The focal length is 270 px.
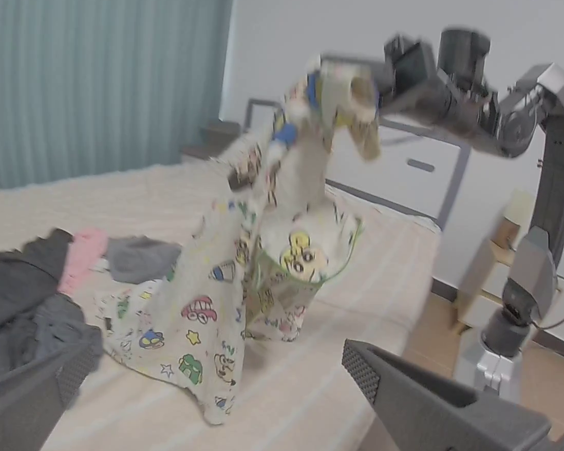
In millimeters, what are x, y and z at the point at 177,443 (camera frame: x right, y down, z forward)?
(-125, 306, 288)

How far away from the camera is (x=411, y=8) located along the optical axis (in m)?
1.184

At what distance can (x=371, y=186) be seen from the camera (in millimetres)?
1551

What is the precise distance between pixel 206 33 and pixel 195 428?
2.201 metres

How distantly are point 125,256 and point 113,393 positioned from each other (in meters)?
0.331

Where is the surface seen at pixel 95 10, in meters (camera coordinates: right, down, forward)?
(-0.940, -1.189, 0.936)

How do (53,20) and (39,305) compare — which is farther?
(53,20)

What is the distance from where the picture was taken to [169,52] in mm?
1455

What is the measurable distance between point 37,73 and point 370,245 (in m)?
1.734

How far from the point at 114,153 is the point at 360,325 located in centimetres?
160.4

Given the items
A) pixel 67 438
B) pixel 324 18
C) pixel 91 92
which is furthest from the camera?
pixel 324 18

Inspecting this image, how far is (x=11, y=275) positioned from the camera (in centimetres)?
32.8

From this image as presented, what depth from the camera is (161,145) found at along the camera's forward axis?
1696 millimetres

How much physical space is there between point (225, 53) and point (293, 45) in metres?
0.623

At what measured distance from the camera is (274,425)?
35.4 centimetres

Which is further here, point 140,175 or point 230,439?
point 140,175

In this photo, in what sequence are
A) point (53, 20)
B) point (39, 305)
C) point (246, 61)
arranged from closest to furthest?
1. point (39, 305)
2. point (53, 20)
3. point (246, 61)

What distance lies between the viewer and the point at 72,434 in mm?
235

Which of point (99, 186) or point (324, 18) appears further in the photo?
point (324, 18)

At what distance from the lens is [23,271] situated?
354mm

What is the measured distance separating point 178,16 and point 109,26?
52.1 cm

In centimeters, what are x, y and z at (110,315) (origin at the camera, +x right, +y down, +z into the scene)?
(-30.7, 17.2, 40.9)

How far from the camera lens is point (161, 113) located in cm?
159.5
